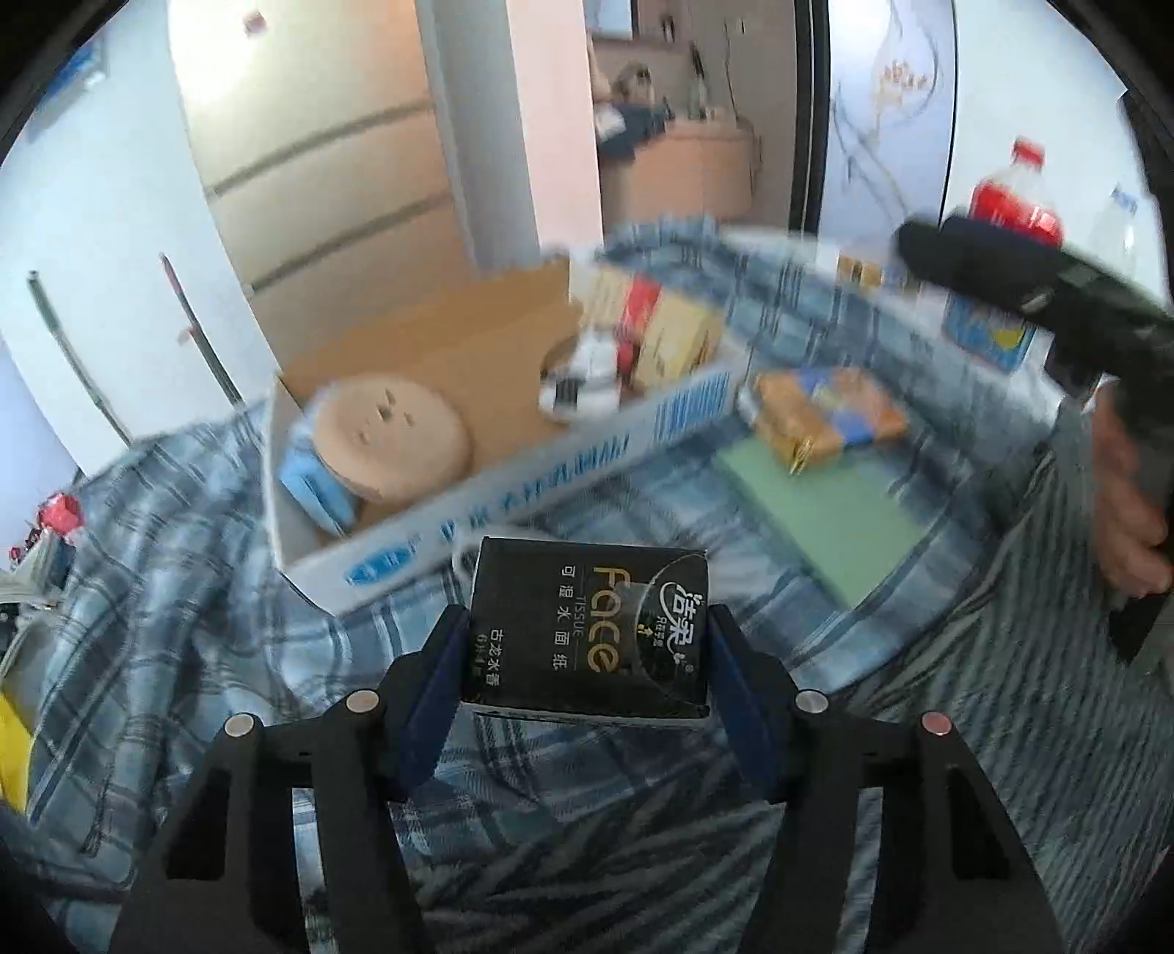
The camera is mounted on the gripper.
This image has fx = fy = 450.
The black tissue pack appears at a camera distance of 10.8 cm.
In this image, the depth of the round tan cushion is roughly 19.8 cm.
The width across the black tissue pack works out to 5.9 cm.
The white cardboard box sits 15.5 cm from the camera.
